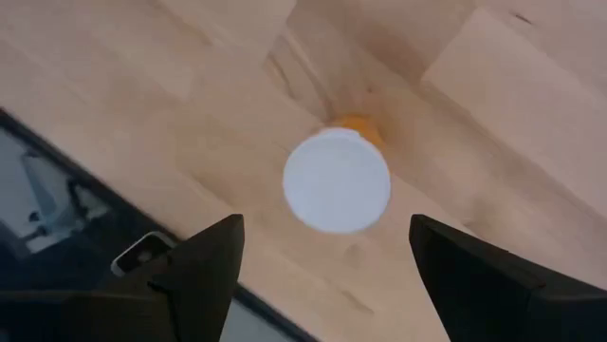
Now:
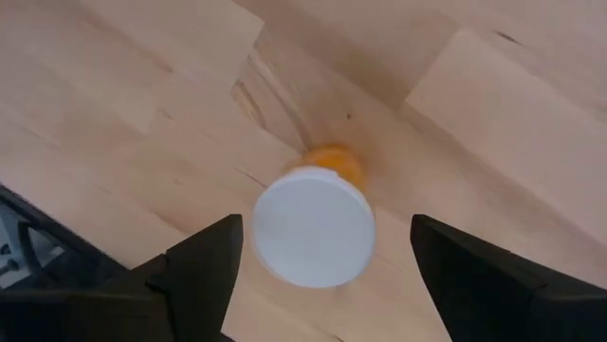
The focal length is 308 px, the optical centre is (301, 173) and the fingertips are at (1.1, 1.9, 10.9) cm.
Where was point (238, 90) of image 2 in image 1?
[269, 62]
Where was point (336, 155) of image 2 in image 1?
[358, 121]
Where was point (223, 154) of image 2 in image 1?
[255, 122]
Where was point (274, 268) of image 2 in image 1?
[302, 214]
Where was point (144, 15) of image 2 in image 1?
out of view
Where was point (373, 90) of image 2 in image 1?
[393, 66]
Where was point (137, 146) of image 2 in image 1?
[176, 114]
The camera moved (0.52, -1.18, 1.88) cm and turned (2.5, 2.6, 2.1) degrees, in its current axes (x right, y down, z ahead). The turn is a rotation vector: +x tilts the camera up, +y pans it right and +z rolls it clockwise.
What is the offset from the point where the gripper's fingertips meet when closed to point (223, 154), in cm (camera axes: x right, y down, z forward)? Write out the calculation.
In image 1: (255, 122)
Lens distortion: small
With the camera's turn undone = (255, 122) rotated by (-2.5, -2.6, -2.1) degrees = (239, 137)
Shift in y = 137 - 154 = -17 px
Pixels from centre = 137 - 173 = -36 px
Depth = (focal length * move down - pixels from centre * move ahead) / shift = (308 * (-1.18) - (-36) * 1.88) / (-17) = (-363.44 - (-67.68)) / (-17) = -295.76 / (-17) = 17.4 cm
Right of the camera = (x - centre x) * depth / focal length = (223 - 301) * 17.4 / 308 = -4.4 cm
Down from the camera = (y - centre y) * depth / focal length = (154 - 173) * 17.4 / 308 = -1.1 cm
From the fingertips = (right, down, depth) - fingertips = (-4.4, -1.1, 17.4) - (1.1, 1.9, 10.9) = (-5.5, -3.0, 6.5) cm
Would the fingertips close on that exact spot? no
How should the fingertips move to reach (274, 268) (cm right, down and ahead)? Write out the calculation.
In image 1: (302, 214)
Lens distortion: small
With the camera's turn undone = (302, 214) rotated by (-2.5, -2.6, -2.1) degrees = (290, 228)
Shift in y = 228 - 268 = -40 px
Pixels from centre = 228 - 173 = 55 px
Depth = (focal length * move down - pixels from centre * move ahead) / shift = (308 * (-1.18) - 55 * 1.88) / (-40) = (-363.44 - 103.4) / (-40) = -466.84 / (-40) = 11.7 cm
Right of the camera = (x - centre x) * depth / focal length = (274 - 301) * 11.7 / 308 = -1.0 cm
Down from the camera = (y - centre y) * depth / focal length = (268 - 173) * 11.7 / 308 = 3.6 cm
From the fingertips = (right, down, depth) - fingertips = (-1.0, 3.6, 11.7) - (1.1, 1.9, 10.9) = (-2.1, 1.7, 0.8) cm
Would the fingertips close on that exact spot? no
